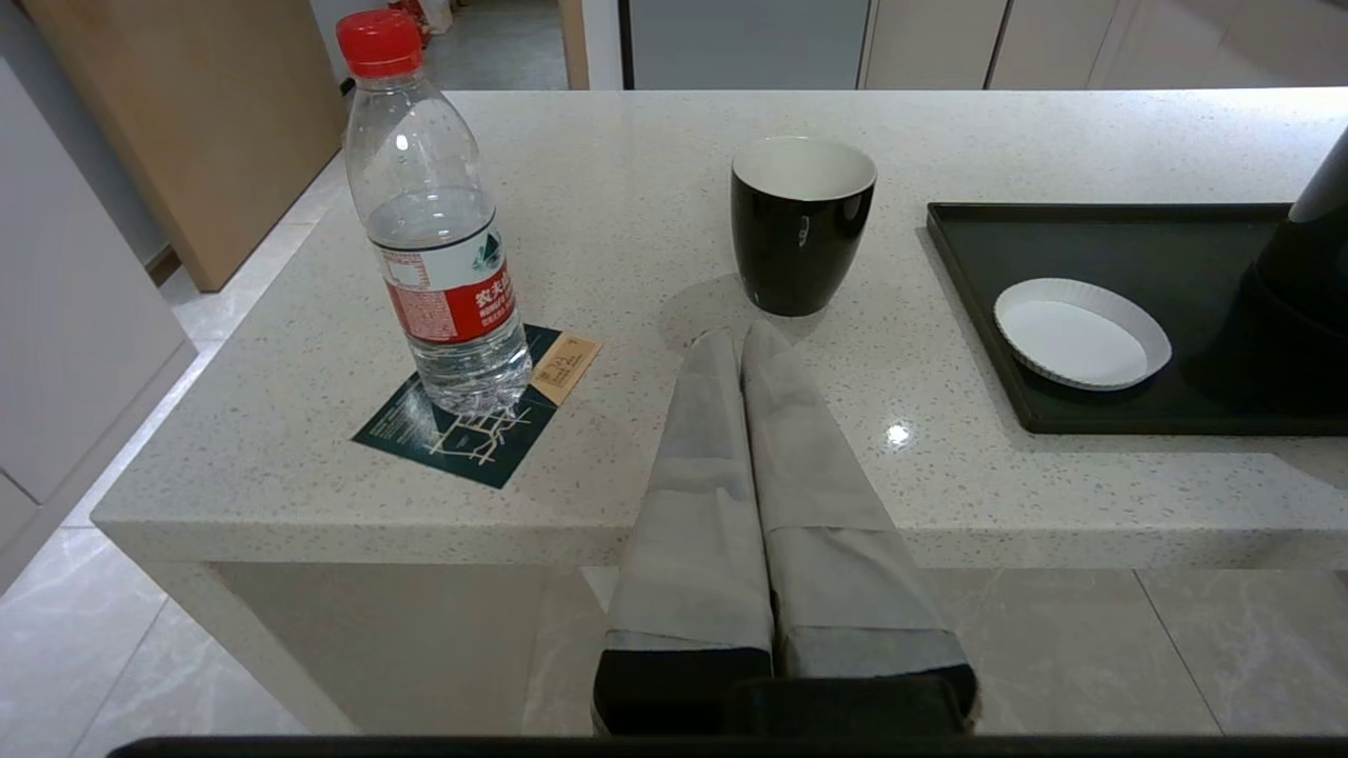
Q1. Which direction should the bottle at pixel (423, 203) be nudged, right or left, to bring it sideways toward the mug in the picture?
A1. right

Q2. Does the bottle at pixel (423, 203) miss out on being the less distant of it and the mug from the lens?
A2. no

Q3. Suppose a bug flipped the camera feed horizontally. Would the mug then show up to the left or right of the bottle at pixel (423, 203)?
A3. left

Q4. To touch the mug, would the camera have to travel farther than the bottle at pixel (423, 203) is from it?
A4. yes

